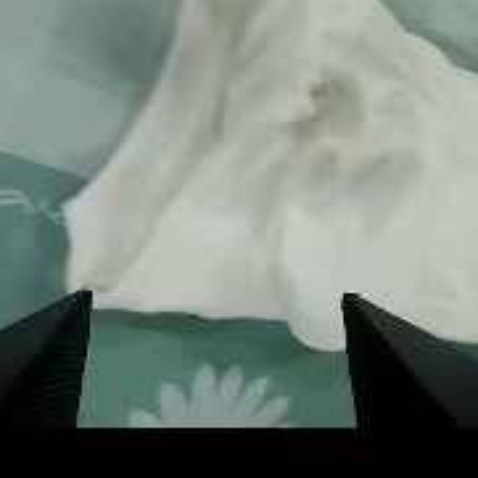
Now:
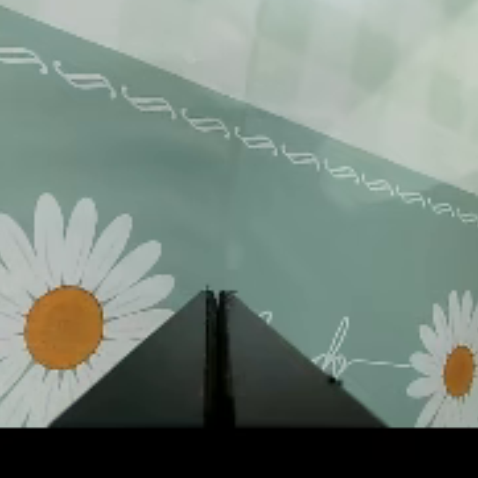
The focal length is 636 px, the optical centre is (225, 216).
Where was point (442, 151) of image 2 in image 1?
out of view
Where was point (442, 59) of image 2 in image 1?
out of view
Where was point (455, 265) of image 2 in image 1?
out of view
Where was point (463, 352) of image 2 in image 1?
out of view
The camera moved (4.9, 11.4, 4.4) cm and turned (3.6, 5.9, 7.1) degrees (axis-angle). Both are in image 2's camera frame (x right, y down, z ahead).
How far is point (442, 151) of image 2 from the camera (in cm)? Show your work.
Match in image 1: out of view, so can't triangulate
Estimated depth ≈ 45.0 cm
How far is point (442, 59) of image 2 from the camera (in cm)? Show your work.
Match in image 1: out of view, so can't triangulate
Estimated depth ≈ 44.7 cm
